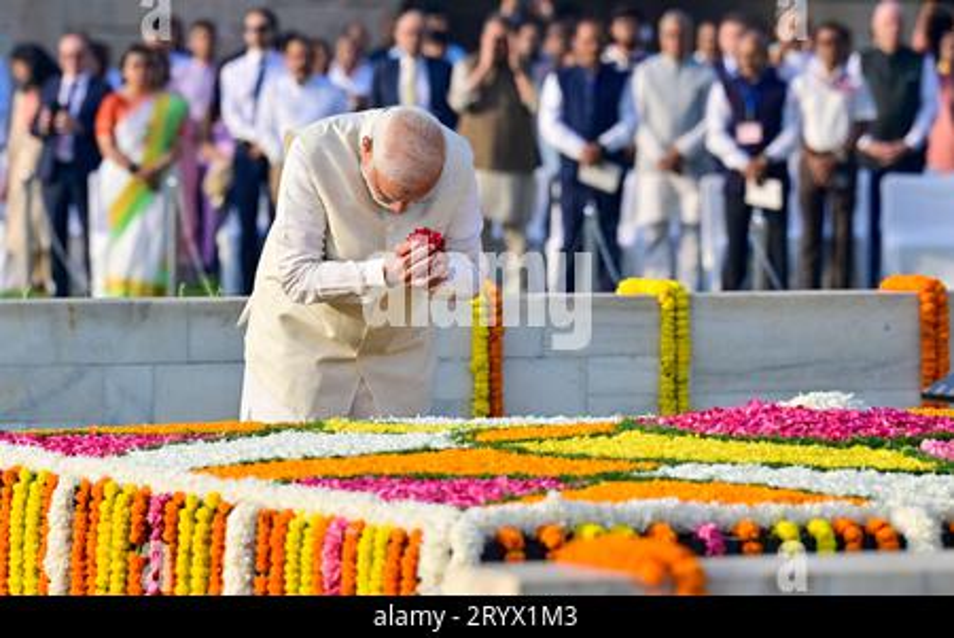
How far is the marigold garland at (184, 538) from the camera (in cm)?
771.1
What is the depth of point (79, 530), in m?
8.24
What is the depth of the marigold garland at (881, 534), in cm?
706.2
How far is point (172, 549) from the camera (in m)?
7.79
